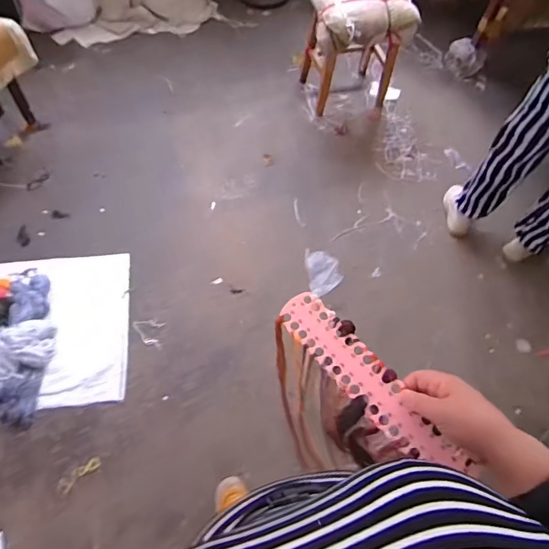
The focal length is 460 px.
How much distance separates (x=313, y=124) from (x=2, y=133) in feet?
4.593

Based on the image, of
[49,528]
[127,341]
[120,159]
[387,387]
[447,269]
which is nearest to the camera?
[387,387]

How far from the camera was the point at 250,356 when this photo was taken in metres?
1.590

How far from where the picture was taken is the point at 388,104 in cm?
227.8

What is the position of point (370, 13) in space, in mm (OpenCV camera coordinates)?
(379, -1027, 1799)

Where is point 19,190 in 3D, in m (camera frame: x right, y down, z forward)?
(-1.023, -0.337, 1.833)

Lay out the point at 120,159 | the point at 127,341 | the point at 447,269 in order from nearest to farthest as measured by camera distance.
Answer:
1. the point at 127,341
2. the point at 447,269
3. the point at 120,159

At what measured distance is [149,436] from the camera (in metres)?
1.474

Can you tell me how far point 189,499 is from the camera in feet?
4.709

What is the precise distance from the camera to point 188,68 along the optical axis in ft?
7.322

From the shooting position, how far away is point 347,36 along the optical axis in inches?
69.23

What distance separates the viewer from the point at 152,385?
1533 mm

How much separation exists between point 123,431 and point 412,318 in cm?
112.8

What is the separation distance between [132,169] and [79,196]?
0.250 meters

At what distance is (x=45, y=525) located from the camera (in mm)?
1332

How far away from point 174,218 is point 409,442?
56.14 inches

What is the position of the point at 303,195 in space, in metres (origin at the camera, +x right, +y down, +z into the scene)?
(0.121, -0.337, 1.939)

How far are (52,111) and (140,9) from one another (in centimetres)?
77.9

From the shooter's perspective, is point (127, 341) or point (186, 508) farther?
point (127, 341)

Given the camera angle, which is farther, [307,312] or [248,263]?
[248,263]

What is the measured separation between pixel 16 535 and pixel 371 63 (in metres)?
2.379

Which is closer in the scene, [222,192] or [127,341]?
[127,341]

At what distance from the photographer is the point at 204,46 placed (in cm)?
236.1
